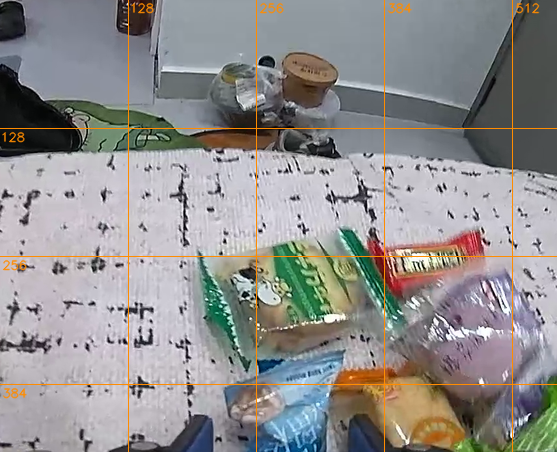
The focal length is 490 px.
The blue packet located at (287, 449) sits 14 cm from the camera.
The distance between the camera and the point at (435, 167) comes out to 32 cm.
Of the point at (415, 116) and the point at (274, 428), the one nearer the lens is the point at (274, 428).
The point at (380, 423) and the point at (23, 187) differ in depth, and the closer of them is the point at (380, 423).
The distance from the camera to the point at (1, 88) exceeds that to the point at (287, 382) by 65 cm.
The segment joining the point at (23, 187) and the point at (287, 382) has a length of 18 cm.
